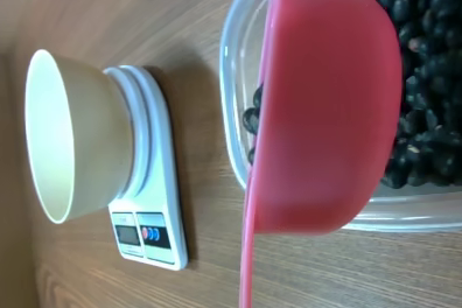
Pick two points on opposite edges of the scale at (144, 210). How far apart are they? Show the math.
Real size: about 21.3 cm
Edge pixels: (126, 66), (152, 264)
Apparent size = sqrt((152 - 126)^2 + (264 - 66)^2) = 200 px
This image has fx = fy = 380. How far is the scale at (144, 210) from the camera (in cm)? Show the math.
Depth = focal length * real size / apparent size = 380 * 21.3 / 200 = 40.5 cm
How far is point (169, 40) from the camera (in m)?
0.370
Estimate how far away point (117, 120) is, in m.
0.347
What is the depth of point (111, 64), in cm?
48.3
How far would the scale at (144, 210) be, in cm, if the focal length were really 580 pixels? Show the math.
Depth = focal length * real size / apparent size = 580 * 21.3 / 200 = 61.8 cm
